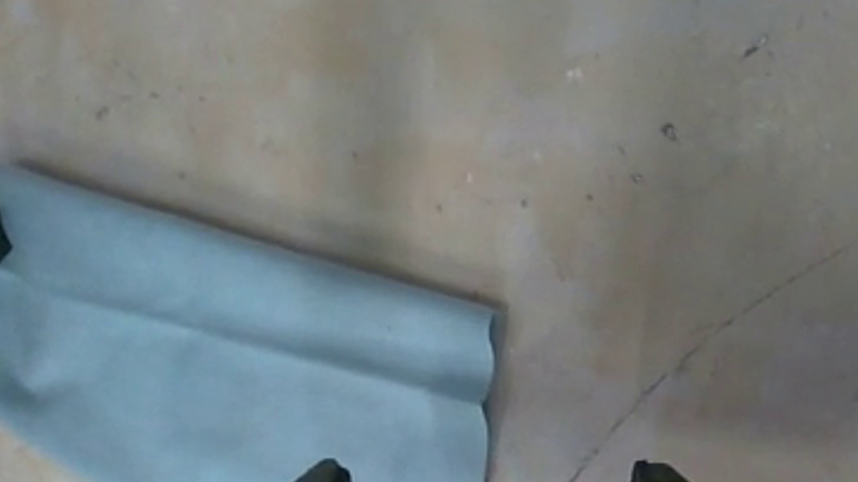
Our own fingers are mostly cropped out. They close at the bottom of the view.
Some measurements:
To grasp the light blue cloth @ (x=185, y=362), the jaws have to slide left.
